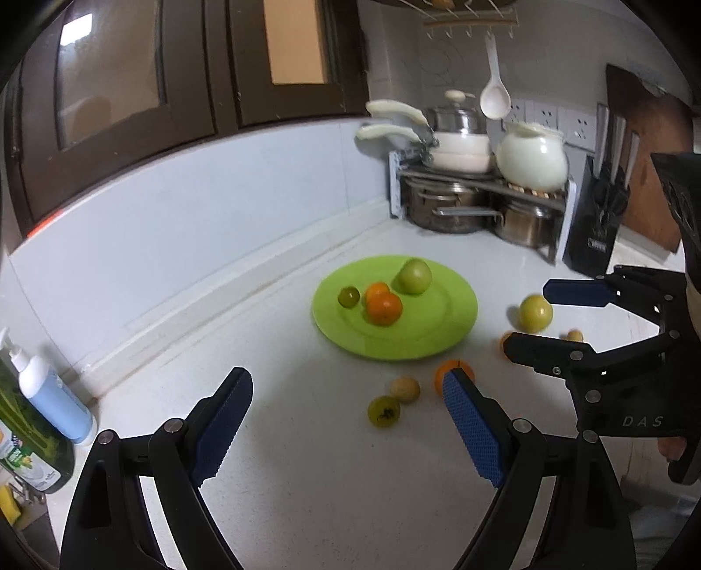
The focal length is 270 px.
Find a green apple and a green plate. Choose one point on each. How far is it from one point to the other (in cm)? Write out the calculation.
Green apple: at (415, 278), depth ≈ 35.4 cm
Green plate: at (434, 321), depth ≈ 32.9 cm
Gap across the image ≈ 6.0 cm
Depth gap = 35.4 - 32.9 = 2.5 cm
Straight-line distance = sqrt(gap across the image^2 + depth gap^2) = sqrt(6.0^2 + 2.5^2) = 6.5 cm
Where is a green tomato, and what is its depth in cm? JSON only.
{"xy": [534, 311], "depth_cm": 27.4}
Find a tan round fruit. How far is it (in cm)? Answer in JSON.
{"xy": [405, 388], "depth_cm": 23.8}
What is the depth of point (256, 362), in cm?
30.9
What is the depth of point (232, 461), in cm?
20.4
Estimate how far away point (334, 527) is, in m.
0.155
